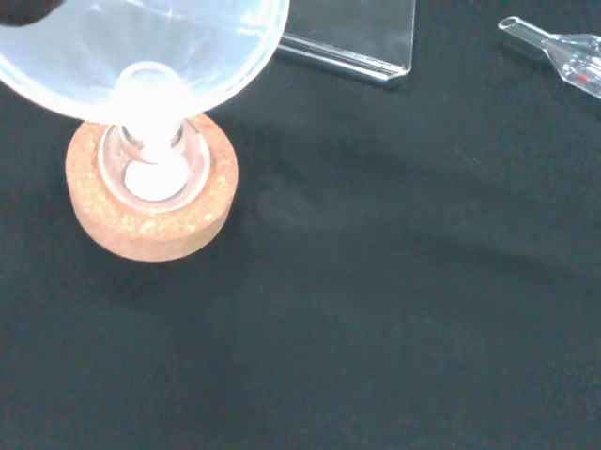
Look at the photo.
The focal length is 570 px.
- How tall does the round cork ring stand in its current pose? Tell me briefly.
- It stands 3.0 centimeters high.
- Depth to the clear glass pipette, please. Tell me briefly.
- Roughly 42.1 centimeters.
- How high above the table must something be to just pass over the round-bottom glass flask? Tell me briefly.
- It reaches 5.8 centimeters.
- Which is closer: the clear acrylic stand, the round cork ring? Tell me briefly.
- The round cork ring is in front.
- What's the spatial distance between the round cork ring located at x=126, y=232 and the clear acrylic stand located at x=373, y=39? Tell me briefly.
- roughly 21.9 centimeters
